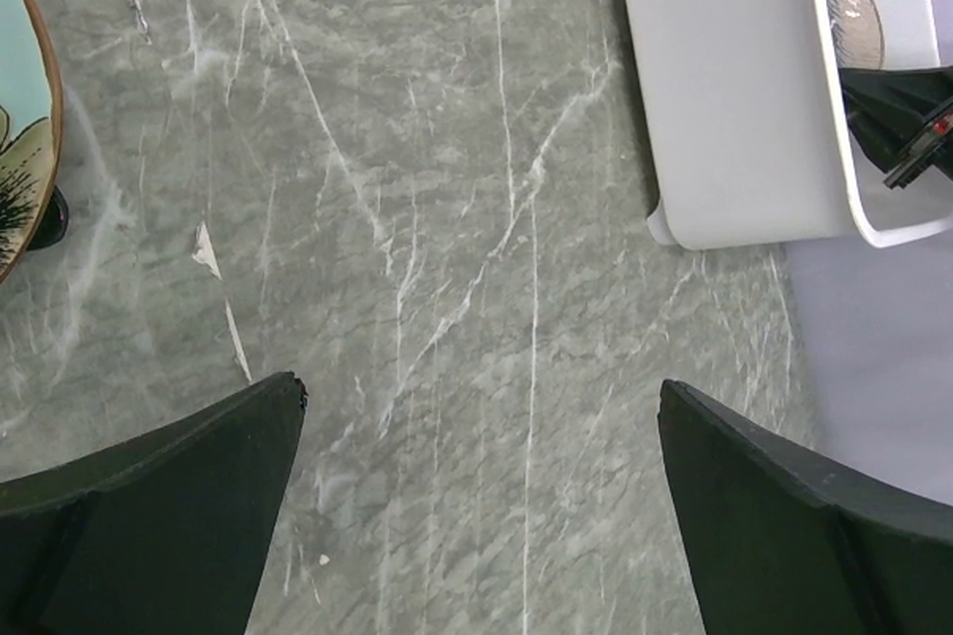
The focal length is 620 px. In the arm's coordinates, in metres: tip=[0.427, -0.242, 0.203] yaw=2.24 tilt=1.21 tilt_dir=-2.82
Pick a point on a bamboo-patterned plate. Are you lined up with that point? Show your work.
Bamboo-patterned plate: at (29, 76)
Where the gripper would land if it went straight down: (228, 410)
Gap right in the picture ≈ -0.093 m
Gap up in the picture ≈ 0.099 m
Picture right, in the arm's axes = (cos(yaw), sin(yaw)) = (cos(2.24), sin(2.24)) = (-0.620, 0.784)
Picture up, in the arm's axes = (-sin(yaw), cos(yaw)) = (-0.784, -0.620)
Move = gap right * picture right + gap up * picture up = -0.093 * (-0.620, 0.784) + 0.099 * (-0.784, -0.620) = (-0.020, -0.134) m
Target = tip + move = (0.427, -0.242) + (-0.020, -0.134) = (0.407, -0.376) m
Distance to move = sqrt((-0.020)^2 + (-0.134)^2) = 0.135 m
Lined up (within 0.02 m)? 0.135 >= 0.02, so no
